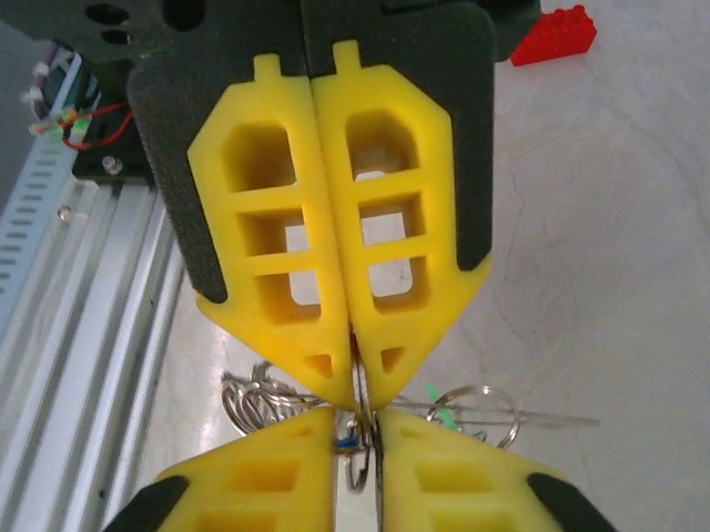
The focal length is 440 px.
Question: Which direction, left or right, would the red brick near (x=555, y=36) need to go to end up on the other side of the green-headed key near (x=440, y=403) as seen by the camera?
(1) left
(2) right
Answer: (1) left

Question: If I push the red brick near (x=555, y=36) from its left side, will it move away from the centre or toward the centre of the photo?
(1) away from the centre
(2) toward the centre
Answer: (1) away from the centre

